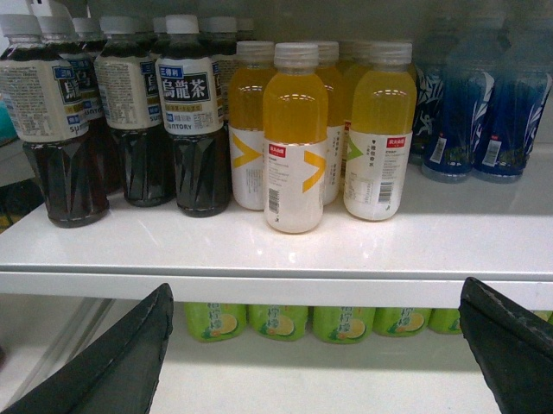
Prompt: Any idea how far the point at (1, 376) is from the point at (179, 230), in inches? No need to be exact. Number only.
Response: 16

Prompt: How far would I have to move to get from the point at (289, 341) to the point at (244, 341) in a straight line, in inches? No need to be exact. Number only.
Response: 3

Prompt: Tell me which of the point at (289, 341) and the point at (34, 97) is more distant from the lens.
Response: point at (289, 341)

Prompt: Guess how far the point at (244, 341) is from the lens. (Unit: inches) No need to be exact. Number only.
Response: 22

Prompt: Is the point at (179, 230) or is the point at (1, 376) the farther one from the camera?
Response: point at (1, 376)

